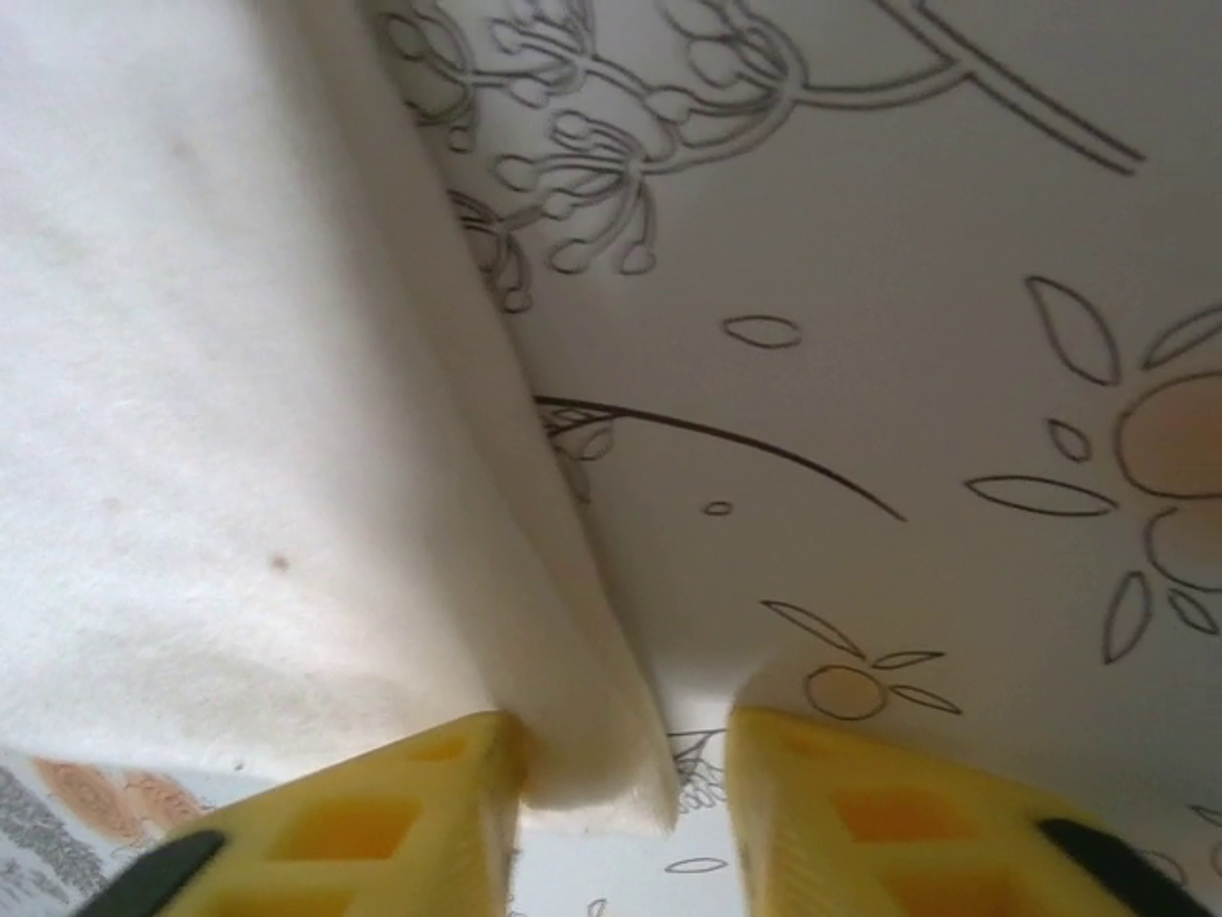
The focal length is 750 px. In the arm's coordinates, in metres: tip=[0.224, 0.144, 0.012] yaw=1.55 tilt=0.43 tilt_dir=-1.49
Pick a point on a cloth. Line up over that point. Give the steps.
Cloth: pixel (294, 549)
Where the gripper would land: (626, 742)
Error right in the image ~ -0.043 m
Error up in the image ~ 0.021 m
Image right, in the arm's axes = (cos(yaw), sin(yaw)) = (cos(1.55), sin(1.55)) = (0.021, 1.000)
Image up, in the arm's axes = (-sin(yaw), cos(yaw)) = (-1.000, 0.021)
Move = error right * image right + error up * image up = -0.043 * (0.021, 1.000) + 0.021 * (-1.000, 0.021) = (-0.022, -0.043) m
New position = tip + move = (0.224, 0.144) + (-0.022, -0.043) = (0.202, 0.101) m
Distance to move = sqrt((-0.022)**2 + (-0.043)**2) = 0.048 m
Lined up already (within 0.02 m)? 0.048 >= 0.02, so no
